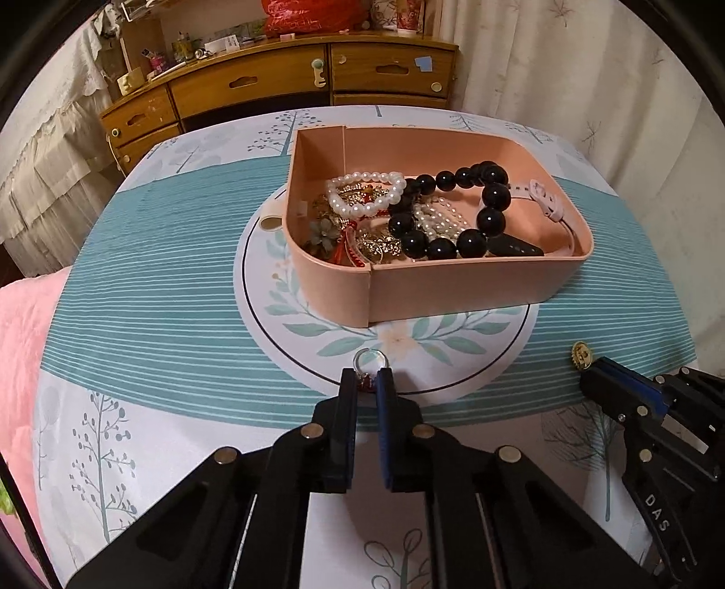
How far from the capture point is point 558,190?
0.466 feet

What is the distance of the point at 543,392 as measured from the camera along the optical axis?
124mm

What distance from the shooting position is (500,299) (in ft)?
0.456

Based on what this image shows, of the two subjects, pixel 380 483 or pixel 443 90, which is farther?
pixel 443 90

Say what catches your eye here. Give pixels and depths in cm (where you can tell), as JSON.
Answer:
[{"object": "black bead bracelet", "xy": [476, 213]}, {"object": "wooden dresser", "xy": [281, 86], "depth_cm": 57.3}, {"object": "red charm", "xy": [369, 360], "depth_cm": 13.5}, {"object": "teal striped cloth", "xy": [158, 290], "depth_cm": 15.7}, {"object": "pink blanket", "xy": [17, 345]}, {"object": "pink tray", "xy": [457, 285], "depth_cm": 12.2}]

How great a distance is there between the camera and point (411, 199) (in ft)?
0.514

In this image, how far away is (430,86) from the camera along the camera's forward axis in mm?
581

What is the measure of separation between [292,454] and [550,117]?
23.29 inches

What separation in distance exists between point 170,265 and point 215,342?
0.264ft

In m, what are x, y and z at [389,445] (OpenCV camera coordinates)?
(0.009, 0.042, 0.076)

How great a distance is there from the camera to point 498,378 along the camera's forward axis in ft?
0.423

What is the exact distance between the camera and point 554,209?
0.375 ft

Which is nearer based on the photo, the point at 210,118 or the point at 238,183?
the point at 238,183

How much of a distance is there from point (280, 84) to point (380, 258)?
2.494ft

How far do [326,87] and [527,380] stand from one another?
817 millimetres

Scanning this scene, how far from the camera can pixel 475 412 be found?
12.1cm

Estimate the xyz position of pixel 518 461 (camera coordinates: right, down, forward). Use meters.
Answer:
(0.044, 0.043, 0.061)
